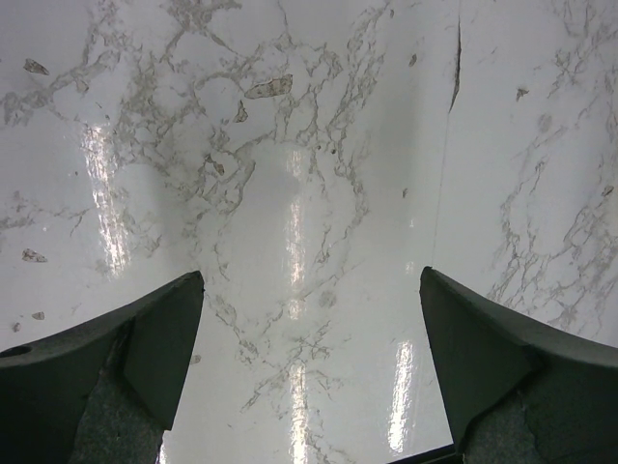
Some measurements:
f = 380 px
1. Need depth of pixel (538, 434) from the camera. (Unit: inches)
2.8
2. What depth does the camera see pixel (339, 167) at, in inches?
8.9
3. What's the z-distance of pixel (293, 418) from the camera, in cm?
27.5
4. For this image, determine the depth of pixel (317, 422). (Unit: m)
0.283
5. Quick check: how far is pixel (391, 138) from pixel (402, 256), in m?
0.080
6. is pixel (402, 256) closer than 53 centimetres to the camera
Yes
